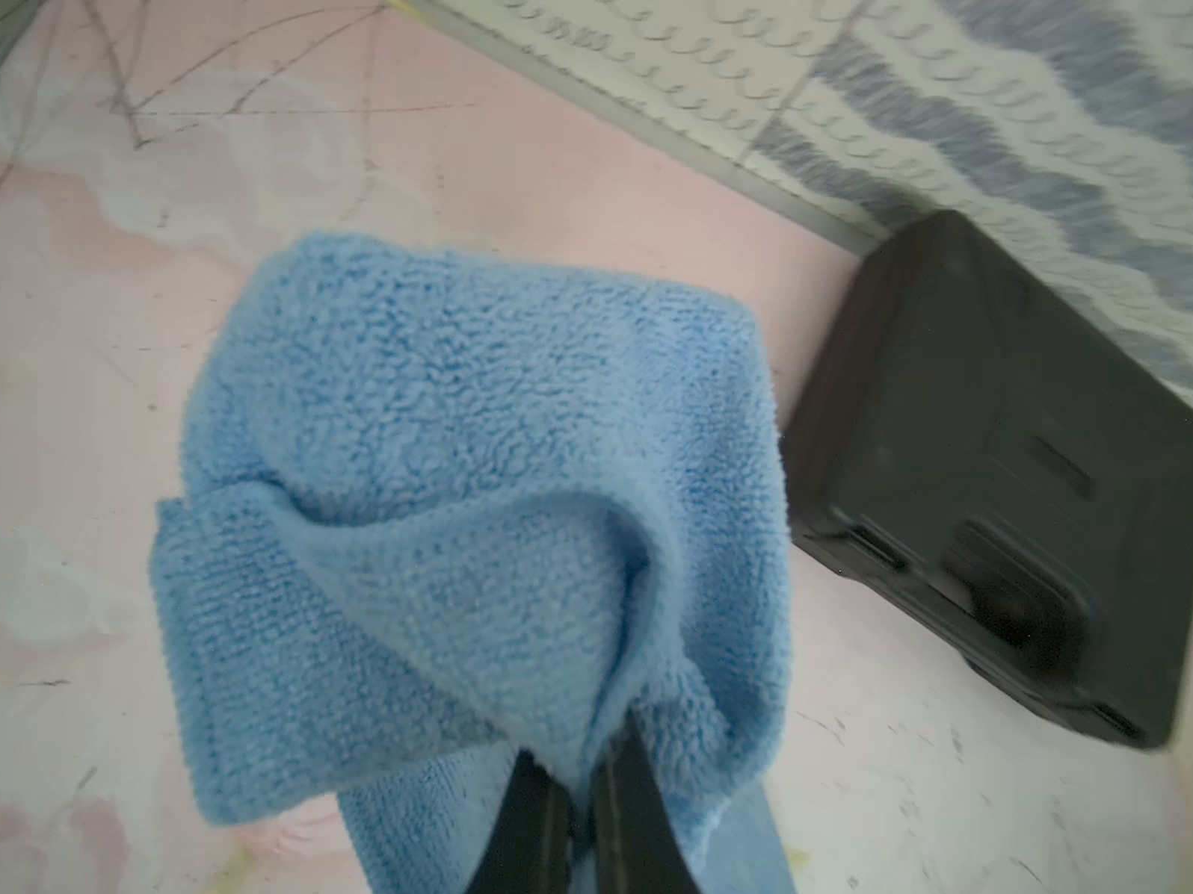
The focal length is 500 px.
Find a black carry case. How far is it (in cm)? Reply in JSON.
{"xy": [1003, 474], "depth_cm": 25.6}
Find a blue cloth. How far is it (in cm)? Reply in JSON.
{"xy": [535, 402], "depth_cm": 8.1}
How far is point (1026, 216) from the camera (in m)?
0.31
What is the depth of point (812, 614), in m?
0.29
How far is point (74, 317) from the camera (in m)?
0.23
